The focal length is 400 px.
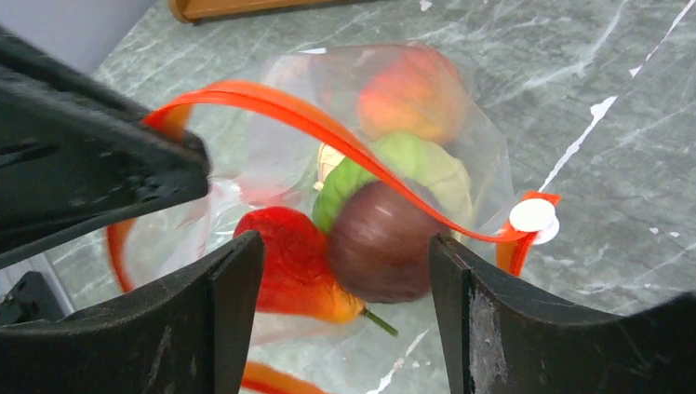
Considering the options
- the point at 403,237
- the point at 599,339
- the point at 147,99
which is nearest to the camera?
the point at 599,339

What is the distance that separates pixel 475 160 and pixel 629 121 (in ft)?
0.35

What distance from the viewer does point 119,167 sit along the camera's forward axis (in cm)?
10.1

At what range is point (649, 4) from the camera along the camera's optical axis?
291mm

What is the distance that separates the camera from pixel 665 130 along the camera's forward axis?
0.861 ft

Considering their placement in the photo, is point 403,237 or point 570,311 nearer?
point 570,311

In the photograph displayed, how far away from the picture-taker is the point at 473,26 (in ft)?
1.11

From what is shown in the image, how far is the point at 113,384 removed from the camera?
2.43 inches

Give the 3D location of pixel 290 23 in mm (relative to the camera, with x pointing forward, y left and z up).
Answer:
(415, 59, 179)

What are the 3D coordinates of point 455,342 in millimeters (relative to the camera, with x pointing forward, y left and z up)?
(106, -28, -38)

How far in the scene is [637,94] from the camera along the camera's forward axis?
27.6 centimetres

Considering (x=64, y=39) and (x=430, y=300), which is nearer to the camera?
(x=430, y=300)

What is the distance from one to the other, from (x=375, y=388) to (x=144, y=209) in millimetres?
225

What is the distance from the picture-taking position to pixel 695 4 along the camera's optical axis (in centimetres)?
28.0

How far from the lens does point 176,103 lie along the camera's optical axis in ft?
0.34

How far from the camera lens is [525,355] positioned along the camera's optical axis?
62 mm

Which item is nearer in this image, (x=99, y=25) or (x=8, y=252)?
(x=8, y=252)

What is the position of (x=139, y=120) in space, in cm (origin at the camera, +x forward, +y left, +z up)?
(10.3, 5.3, 1.9)

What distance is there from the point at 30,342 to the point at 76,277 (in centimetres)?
44.0

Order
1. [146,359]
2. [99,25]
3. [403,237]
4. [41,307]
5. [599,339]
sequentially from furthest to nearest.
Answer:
[99,25]
[41,307]
[403,237]
[146,359]
[599,339]

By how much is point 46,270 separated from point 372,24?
16.38 inches

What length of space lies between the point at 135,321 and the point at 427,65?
1.003 feet

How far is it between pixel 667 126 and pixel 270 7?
0.36 meters
